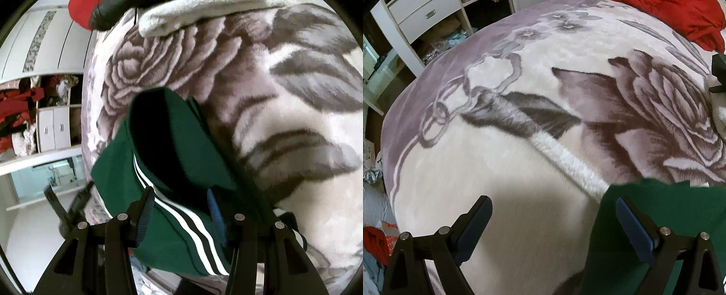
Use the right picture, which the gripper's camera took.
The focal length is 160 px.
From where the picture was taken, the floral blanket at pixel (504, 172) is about 0.21 meters away.
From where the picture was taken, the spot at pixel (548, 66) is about 0.28 meters away.
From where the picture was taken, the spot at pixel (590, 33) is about 0.33 meters away.
